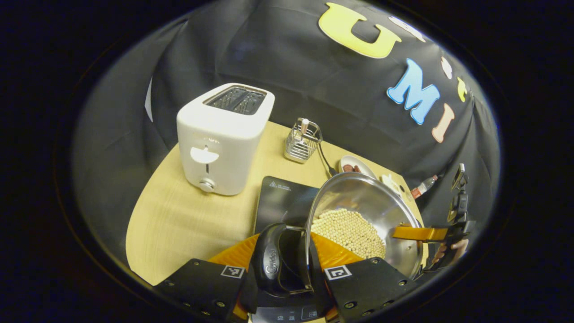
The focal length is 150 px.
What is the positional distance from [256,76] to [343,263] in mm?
563

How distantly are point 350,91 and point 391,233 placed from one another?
54.6cm

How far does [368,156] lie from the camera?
0.685 m

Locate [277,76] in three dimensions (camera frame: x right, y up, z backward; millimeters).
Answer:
(-31, 352, -410)

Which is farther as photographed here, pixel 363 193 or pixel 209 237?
pixel 363 193

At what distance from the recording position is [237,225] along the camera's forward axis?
0.236 metres

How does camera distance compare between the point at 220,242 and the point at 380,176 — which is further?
the point at 380,176

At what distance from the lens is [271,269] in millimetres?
75

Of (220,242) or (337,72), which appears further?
(337,72)

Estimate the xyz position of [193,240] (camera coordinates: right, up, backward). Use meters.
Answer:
(-0.162, -0.149, -0.177)

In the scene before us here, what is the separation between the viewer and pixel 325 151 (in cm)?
54.7

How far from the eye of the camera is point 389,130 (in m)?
0.569

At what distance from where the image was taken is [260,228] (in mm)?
206

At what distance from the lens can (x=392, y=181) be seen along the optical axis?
613mm

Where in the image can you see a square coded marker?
(232, 271)

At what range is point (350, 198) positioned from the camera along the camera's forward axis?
0.255 metres

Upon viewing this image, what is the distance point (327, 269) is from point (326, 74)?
570 millimetres

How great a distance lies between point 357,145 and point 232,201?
24.34 inches
